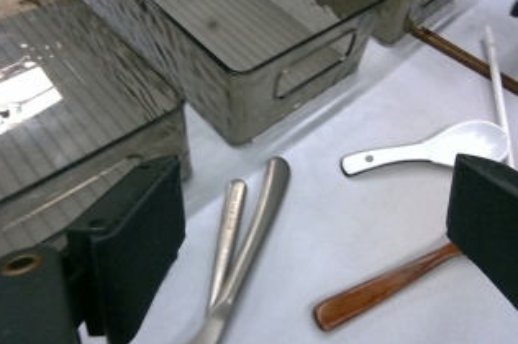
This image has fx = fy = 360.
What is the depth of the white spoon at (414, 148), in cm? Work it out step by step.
Real size ≈ 13.2 cm
Endpoints: (344, 158), (506, 137)
Apparent size = √((506 - 344)² + (158 - 137)²) = 163 px
Distance = focal length · real size / apparent size = 360 · 13.2 / 163 = 29.2 cm
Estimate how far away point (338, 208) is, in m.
0.251
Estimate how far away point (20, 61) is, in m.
0.288
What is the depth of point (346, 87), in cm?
32.0
